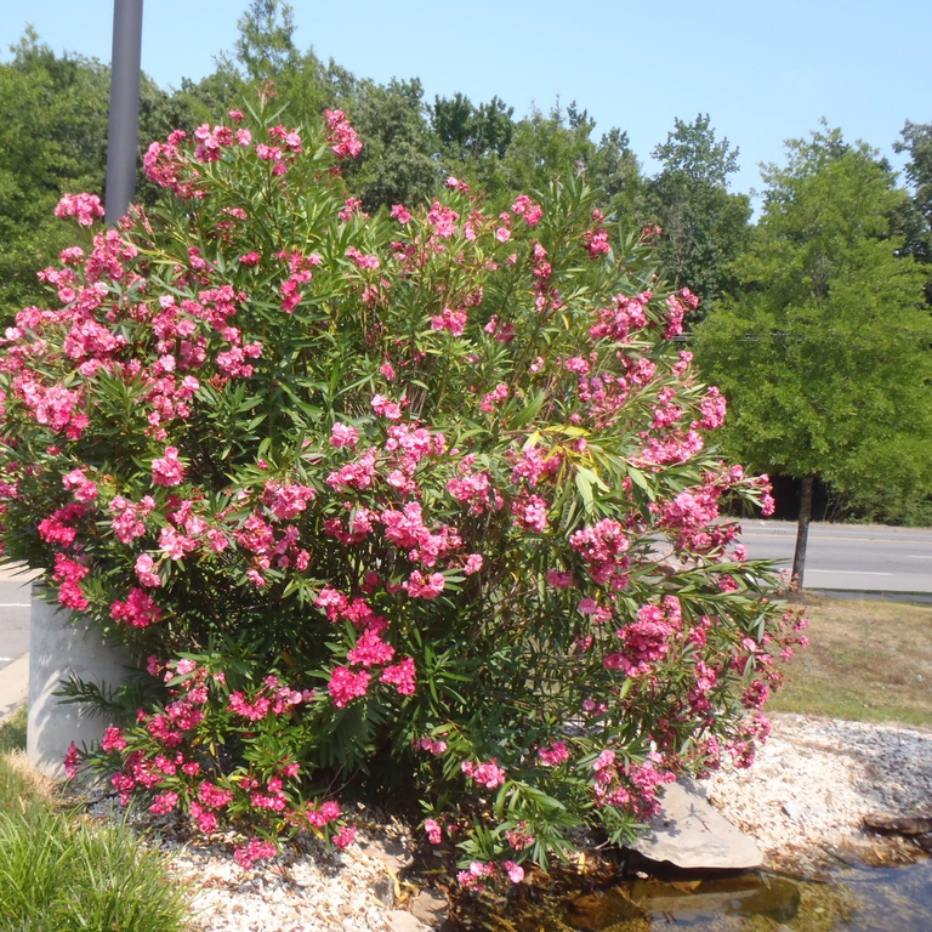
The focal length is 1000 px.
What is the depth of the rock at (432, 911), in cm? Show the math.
Endpoints: (411, 899), (446, 917)
Actual size ≈ 13.5 cm
Size in the image = √((446 - 411)² + (917 - 899)²) = 39 px
Depth = focal length × actual size / size in the image = 1000 × 13.5 / 39 = 346.2 cm
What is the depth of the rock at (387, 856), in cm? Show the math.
Endpoints: (371, 841), (406, 867)
Actual size ≈ 15.5 cm
Size in the image = √((406 - 371)² + (867 - 841)²) = 44 px
Depth = focal length × actual size / size in the image = 1000 × 15.5 / 44 = 352.3 cm
